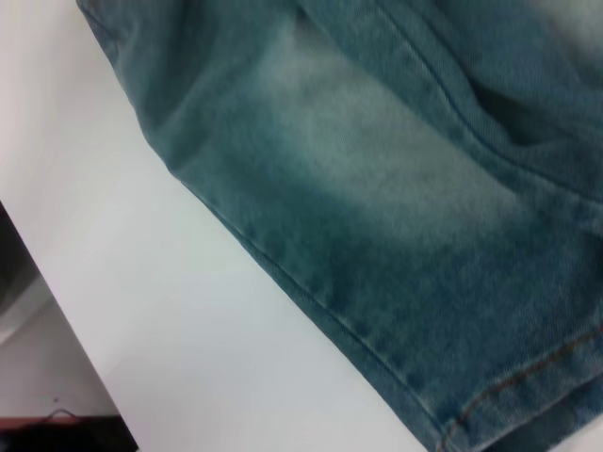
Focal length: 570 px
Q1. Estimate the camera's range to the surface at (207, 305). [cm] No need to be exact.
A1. 33 centimetres

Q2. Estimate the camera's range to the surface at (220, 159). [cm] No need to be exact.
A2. 35 centimetres

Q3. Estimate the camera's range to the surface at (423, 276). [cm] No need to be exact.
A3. 27 centimetres

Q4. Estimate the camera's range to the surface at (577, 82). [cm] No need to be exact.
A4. 25 centimetres

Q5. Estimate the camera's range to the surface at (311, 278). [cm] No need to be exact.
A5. 29 centimetres

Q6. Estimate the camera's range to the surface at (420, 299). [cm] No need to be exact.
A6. 27 centimetres

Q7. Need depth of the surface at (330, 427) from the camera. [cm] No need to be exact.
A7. 27 centimetres

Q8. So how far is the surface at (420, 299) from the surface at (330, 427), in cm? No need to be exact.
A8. 7 centimetres

